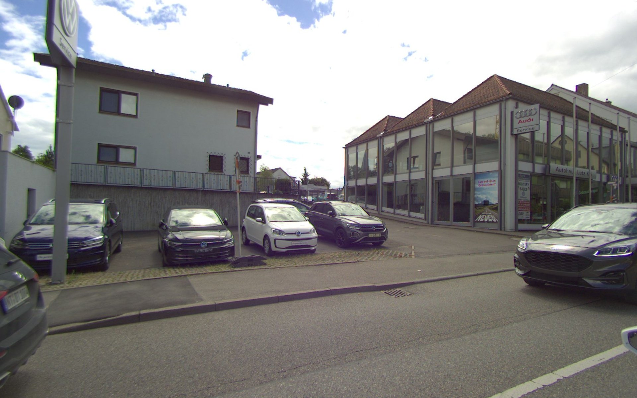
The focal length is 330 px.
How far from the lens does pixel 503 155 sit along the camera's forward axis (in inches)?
648

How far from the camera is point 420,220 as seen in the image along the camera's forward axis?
19859 millimetres

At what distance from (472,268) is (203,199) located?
14.4 metres

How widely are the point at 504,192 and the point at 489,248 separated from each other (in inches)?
283

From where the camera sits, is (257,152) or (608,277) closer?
(608,277)

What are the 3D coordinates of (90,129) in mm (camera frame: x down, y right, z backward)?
(-3582, -11948, -16903)

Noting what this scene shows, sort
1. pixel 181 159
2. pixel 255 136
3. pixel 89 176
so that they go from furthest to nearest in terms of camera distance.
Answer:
pixel 255 136, pixel 181 159, pixel 89 176

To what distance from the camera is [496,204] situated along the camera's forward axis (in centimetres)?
1662

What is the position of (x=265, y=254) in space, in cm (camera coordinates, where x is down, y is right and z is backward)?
(136, -148, -869)

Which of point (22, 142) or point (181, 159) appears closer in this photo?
point (181, 159)

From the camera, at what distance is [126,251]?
9.39 metres

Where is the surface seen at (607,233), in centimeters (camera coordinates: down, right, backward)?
(51, 474, -540)

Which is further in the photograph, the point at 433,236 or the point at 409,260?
the point at 433,236

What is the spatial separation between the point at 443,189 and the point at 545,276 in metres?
30.1

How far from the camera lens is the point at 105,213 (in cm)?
849

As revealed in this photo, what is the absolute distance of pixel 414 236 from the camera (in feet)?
42.9

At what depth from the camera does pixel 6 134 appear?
1001 inches

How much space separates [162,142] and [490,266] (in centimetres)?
1751

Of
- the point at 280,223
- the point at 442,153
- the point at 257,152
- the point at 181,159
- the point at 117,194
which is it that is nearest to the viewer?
the point at 280,223

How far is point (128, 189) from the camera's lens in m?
16.1

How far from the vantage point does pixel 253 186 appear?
2087 cm

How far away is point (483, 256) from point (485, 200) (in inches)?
369

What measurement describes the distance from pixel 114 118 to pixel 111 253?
37.1ft
